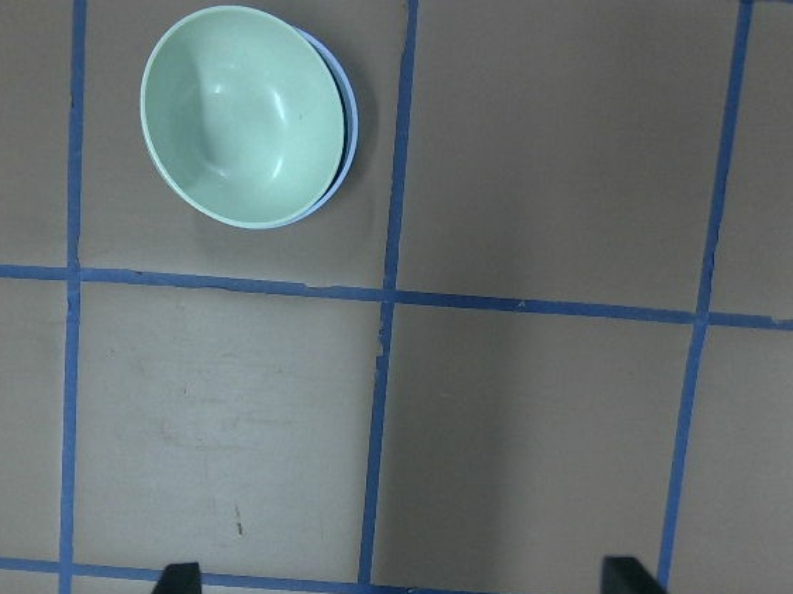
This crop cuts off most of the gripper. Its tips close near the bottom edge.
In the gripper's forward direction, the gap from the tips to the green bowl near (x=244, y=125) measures 33.6 centimetres.
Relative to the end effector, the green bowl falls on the left.
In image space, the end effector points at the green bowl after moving up.
